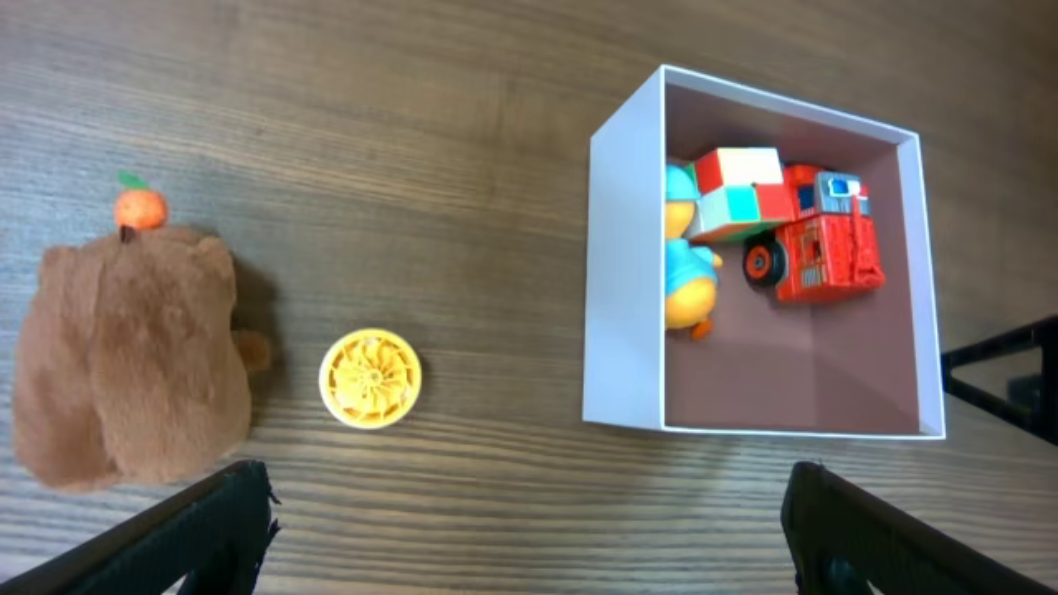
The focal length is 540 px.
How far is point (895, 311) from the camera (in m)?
0.343
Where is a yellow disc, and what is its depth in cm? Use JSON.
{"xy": [369, 371], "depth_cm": 27.3}
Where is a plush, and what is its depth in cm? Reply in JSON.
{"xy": [134, 361], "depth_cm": 19.6}
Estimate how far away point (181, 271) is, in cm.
22.2
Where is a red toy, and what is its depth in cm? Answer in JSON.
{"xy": [810, 258], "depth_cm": 33.9}
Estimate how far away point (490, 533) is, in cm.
30.6
